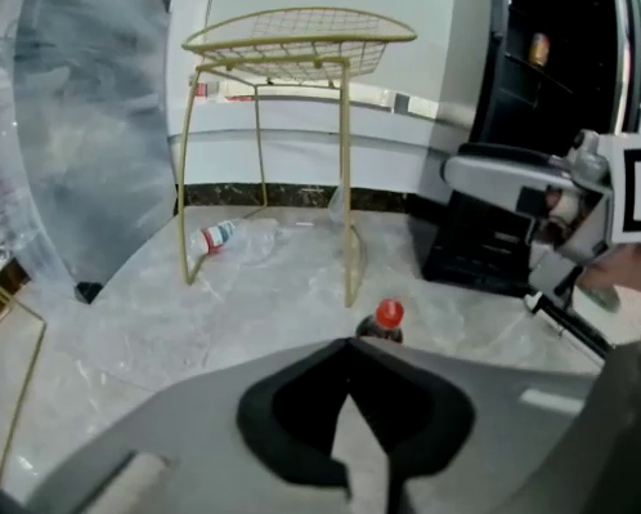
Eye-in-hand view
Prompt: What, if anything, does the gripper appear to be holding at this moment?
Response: The gripper does not appear to be holding anything.

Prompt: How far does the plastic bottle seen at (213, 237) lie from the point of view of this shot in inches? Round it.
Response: 19 in

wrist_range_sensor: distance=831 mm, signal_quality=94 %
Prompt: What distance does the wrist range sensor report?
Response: The wrist range sensor reports a distance of 831 mm.

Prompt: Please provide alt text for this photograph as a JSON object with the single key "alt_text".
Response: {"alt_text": "A wide-angle view over a gripper towards a pale, glossy floor, with a gold wire-frame piece of furniture, bottles and dark equipment nearby."}

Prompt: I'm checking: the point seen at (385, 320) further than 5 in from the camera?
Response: Yes

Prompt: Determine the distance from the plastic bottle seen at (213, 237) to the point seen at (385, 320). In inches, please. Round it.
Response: 18 in

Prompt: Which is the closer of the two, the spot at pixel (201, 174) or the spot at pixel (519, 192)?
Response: The spot at pixel (519, 192)

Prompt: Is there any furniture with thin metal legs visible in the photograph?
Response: Yes, furniture with thin metal legs is visible.

